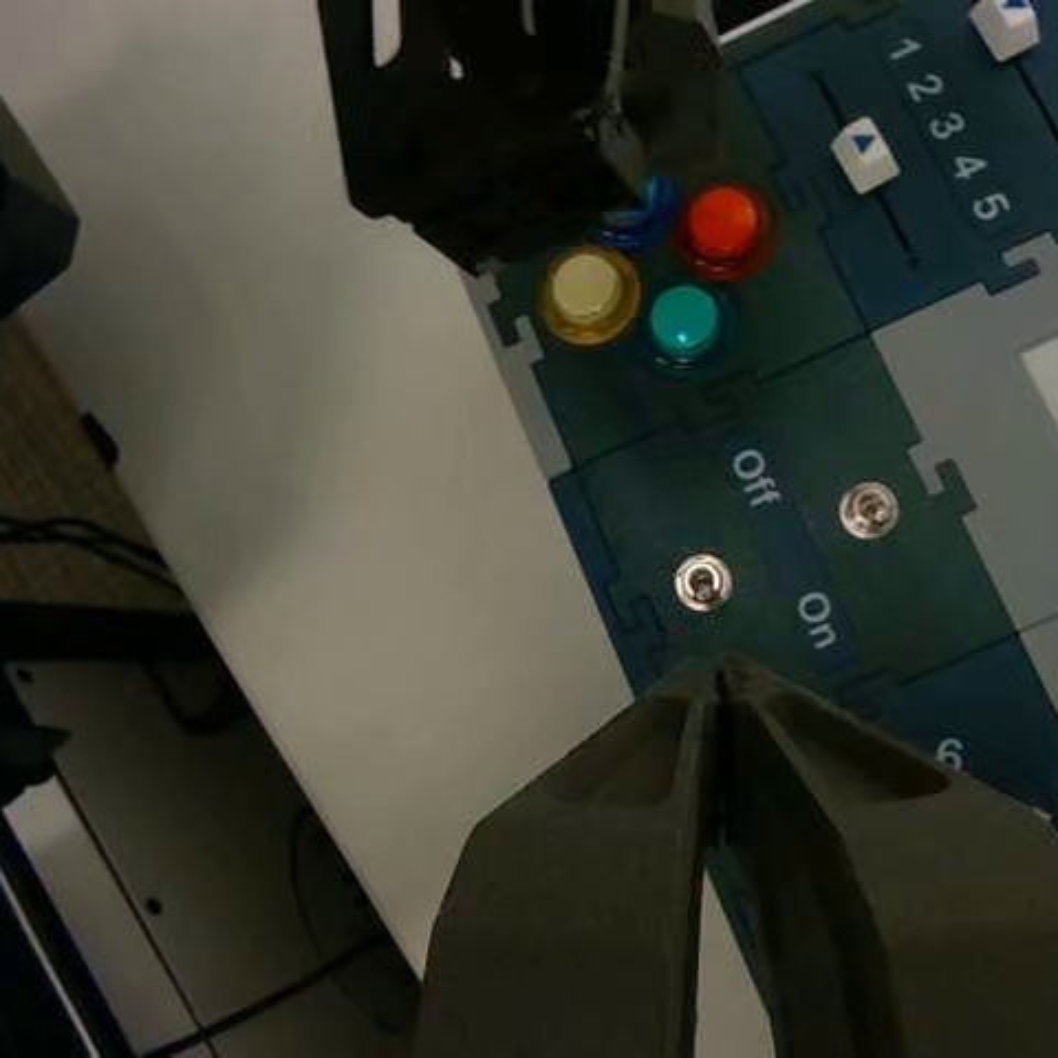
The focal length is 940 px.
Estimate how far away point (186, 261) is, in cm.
42.3
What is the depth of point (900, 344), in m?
0.282
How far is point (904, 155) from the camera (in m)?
0.289
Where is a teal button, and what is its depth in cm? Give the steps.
Position in the image: (686, 314)
Edges: (685, 285), (685, 366)
Span in the image = 366 - 285 = 81 px
True span: about 2.5 cm
Distance from the camera = focal length * true span / span in the image = 940 * 2.5 / 81 = 29.0 cm
